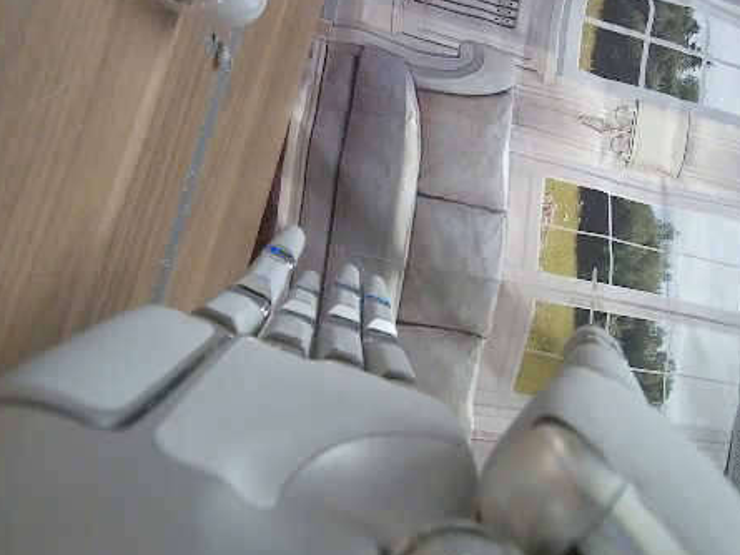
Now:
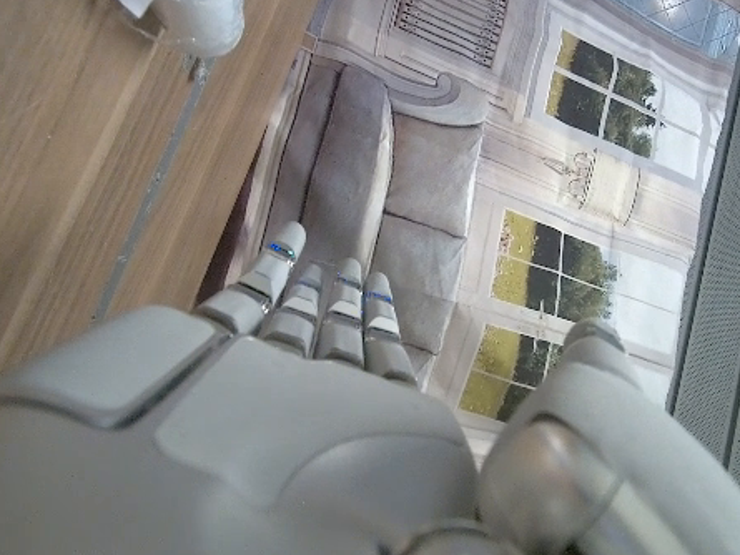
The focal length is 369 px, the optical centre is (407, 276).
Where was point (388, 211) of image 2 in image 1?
[422, 193]
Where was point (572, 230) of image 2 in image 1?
[620, 190]
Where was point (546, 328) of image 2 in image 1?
[601, 298]
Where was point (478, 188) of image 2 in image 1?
[513, 158]
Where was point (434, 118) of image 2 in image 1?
[460, 90]
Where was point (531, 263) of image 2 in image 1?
[578, 230]
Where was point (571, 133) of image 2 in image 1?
[608, 86]
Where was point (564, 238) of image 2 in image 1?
[612, 200]
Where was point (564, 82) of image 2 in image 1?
[596, 32]
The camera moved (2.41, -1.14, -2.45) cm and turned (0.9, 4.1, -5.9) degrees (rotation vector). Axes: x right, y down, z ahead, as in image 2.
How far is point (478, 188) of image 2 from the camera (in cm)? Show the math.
Same point in image 1: (513, 158)
Lens distortion: small, but non-square pixels can throw off triangulation
Depth ≈ 65.3 cm
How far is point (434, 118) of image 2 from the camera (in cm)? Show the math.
Same point in image 1: (460, 90)
Lens distortion: small, but non-square pixels can throw off triangulation
Depth ≈ 64.3 cm
